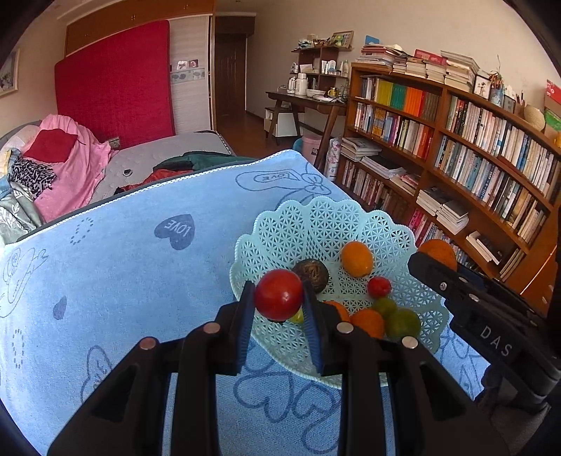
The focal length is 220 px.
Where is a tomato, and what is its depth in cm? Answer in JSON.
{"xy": [277, 296], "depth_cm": 10.6}
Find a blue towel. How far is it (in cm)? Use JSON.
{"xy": [131, 268], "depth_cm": 22.7}
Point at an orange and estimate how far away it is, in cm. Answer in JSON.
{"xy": [357, 260], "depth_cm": 22.4}
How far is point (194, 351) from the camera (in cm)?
6.3
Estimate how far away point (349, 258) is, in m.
0.230
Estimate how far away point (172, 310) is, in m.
0.197
